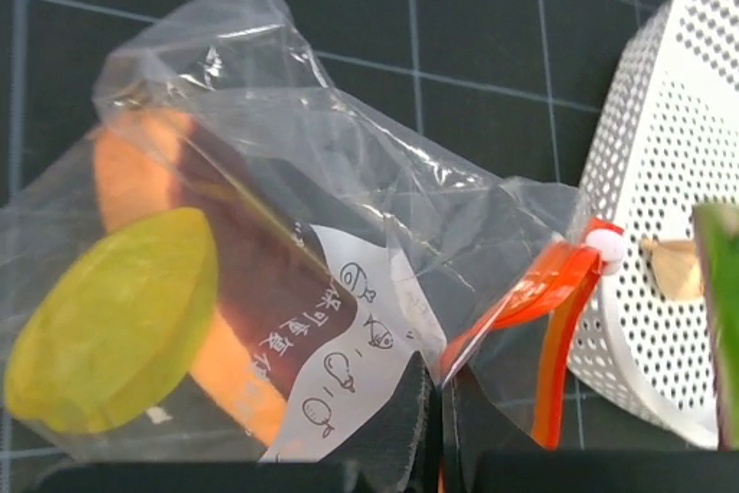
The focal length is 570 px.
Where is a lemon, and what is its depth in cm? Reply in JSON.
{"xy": [111, 340], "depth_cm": 23.0}
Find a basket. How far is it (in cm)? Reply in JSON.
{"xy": [735, 103], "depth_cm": 50.4}
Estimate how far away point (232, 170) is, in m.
0.249
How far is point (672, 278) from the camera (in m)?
0.415
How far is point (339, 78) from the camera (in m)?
0.337
